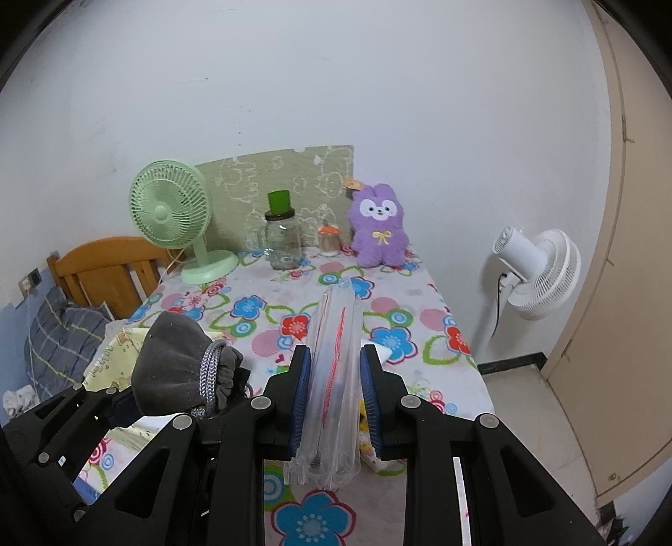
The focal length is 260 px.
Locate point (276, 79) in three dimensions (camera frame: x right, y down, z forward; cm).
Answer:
(-14.5, -53.2, 48.9)

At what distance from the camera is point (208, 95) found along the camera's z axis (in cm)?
49.5

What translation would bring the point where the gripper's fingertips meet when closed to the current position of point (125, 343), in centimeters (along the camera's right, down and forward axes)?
(-31.5, 4.7, 16.0)

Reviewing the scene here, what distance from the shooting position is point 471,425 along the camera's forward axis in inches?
2.68

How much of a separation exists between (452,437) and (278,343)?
368mm

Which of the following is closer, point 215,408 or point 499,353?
point 215,408

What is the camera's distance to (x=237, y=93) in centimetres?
50.3

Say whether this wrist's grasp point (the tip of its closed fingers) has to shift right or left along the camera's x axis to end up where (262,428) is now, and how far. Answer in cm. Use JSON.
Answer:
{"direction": "left", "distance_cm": 2.4}

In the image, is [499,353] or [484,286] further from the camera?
[499,353]

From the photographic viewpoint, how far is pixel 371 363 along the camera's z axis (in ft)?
0.336

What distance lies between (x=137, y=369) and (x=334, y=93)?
26.85 inches

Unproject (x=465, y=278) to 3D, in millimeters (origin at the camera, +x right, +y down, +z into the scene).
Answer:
(442, -31, 795)

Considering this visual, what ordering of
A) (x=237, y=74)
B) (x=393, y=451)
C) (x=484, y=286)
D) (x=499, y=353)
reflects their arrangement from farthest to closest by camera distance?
1. (x=499, y=353)
2. (x=484, y=286)
3. (x=237, y=74)
4. (x=393, y=451)

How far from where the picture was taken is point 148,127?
0.516 m

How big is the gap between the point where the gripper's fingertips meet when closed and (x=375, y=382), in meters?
0.042

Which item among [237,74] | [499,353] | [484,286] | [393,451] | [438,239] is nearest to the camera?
[393,451]

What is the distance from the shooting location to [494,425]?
60 millimetres

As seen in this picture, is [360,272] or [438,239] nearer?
[360,272]

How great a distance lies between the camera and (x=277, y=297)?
52.0cm

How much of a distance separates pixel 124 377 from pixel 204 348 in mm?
312

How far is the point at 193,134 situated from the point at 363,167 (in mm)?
489

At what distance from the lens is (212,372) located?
0.107 meters

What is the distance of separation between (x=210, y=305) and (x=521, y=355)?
137.8 cm

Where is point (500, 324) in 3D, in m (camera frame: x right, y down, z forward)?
(0.705, 0.154, 0.924)

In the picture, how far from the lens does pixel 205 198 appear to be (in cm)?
47.6

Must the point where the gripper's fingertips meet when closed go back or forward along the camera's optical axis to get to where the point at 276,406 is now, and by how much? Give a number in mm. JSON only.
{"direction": "back", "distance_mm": 52}

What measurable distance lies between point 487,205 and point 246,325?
737 millimetres
